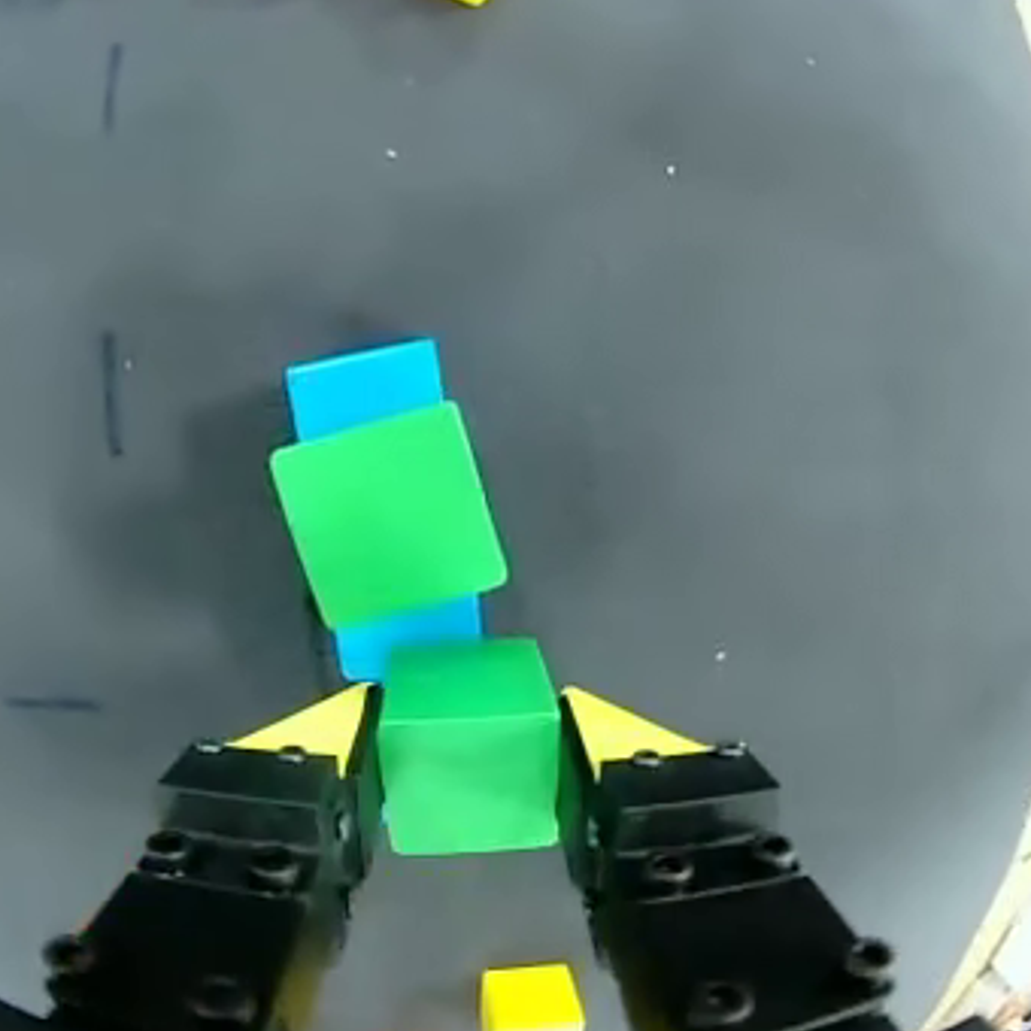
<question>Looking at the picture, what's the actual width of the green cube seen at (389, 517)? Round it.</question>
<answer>3 cm</answer>
